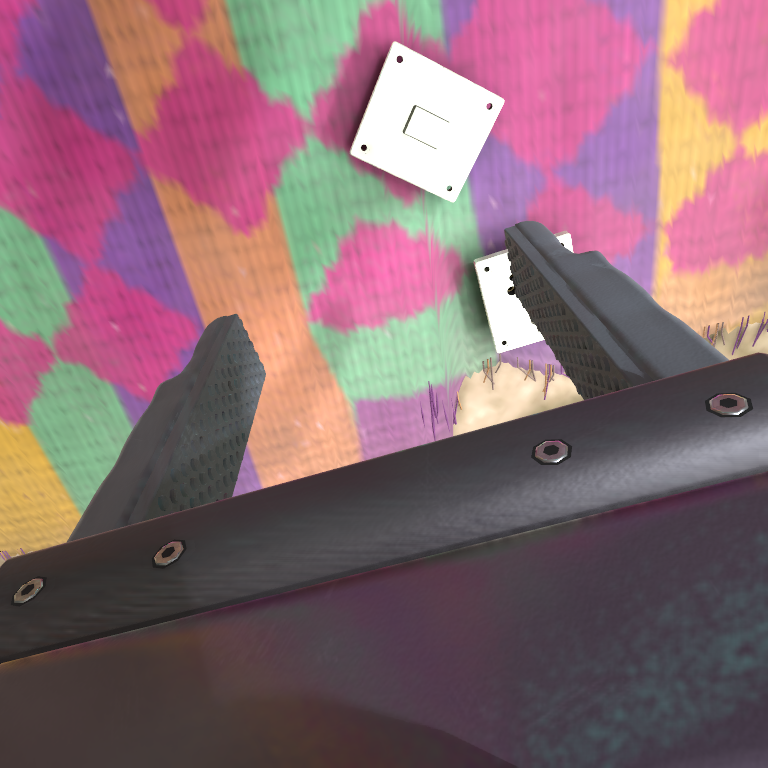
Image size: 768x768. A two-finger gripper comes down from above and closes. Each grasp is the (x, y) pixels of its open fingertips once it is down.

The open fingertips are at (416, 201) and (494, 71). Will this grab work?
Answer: Yes

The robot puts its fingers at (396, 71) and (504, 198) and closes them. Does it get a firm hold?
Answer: No

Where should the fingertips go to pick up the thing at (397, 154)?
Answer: [[348, 86], [490, 157]]

